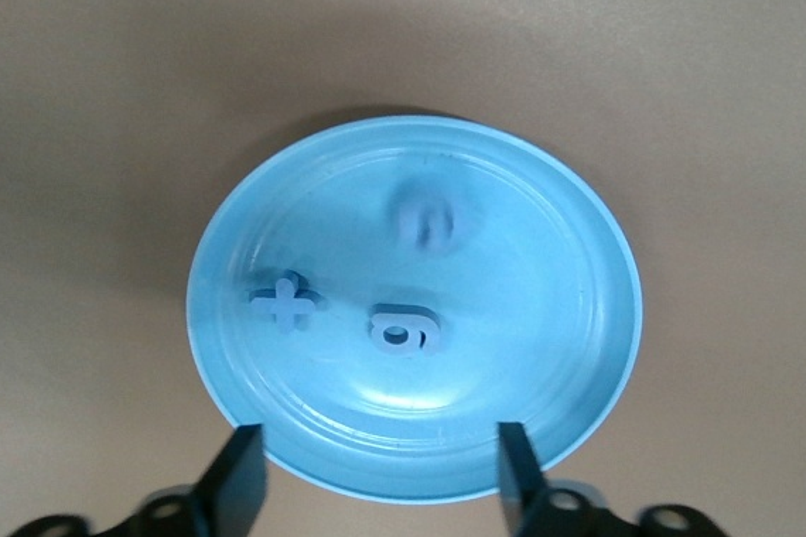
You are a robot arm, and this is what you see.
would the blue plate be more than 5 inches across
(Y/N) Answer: Y
